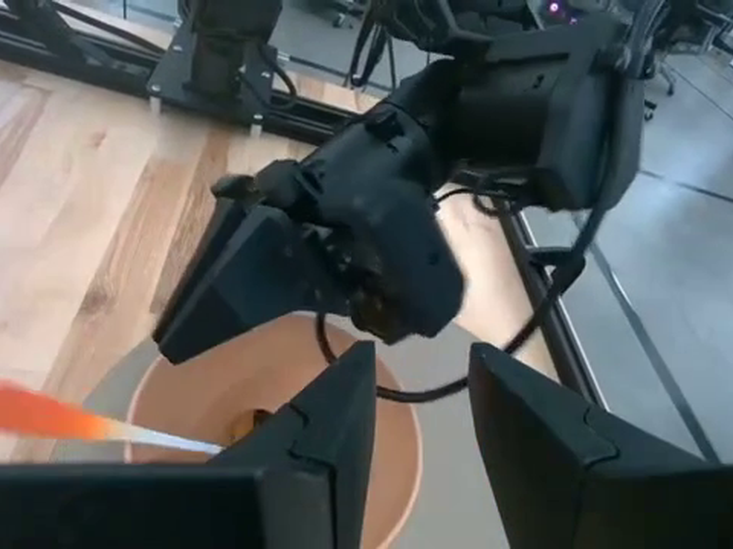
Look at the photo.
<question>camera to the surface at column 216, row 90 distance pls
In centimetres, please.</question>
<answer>54.3 cm</answer>
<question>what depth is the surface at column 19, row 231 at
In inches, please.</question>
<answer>14.6 in</answer>
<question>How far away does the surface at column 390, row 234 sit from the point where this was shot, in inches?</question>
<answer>6.7 in</answer>
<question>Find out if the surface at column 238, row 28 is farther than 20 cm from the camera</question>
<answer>Yes</answer>
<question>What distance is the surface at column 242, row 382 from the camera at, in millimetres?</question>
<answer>302 mm</answer>
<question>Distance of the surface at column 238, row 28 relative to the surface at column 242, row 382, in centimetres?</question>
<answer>37.3 cm</answer>
